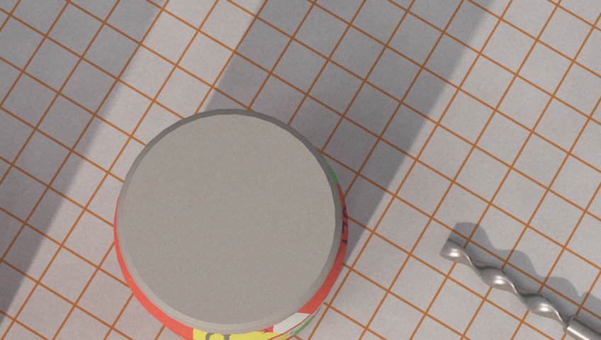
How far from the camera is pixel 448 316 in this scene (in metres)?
0.480

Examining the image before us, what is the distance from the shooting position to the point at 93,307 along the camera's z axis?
47.8cm

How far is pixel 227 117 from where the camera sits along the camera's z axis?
386mm

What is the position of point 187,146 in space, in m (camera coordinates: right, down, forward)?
(-0.030, -0.006, 0.384)

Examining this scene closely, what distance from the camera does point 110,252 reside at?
481mm

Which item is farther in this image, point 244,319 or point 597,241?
point 597,241

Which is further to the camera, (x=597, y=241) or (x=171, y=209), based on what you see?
(x=597, y=241)

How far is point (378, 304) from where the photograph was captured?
18.91 inches

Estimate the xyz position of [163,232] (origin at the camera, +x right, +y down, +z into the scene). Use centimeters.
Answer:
(-3.6, 1.7, 38.0)

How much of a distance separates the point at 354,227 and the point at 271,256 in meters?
0.108

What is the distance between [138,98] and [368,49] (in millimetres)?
81

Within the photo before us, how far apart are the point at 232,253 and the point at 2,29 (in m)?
0.158

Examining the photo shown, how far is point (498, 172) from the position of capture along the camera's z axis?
489 mm

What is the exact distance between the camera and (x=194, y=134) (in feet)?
1.263

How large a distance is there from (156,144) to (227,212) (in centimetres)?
2.6

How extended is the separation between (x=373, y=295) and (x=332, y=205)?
0.105m

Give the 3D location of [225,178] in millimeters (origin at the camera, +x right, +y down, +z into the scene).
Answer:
(-20, 2, 383)

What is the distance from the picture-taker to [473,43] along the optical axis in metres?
0.496

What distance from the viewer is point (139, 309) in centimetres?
47.8

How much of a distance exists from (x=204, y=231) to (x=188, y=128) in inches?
1.12
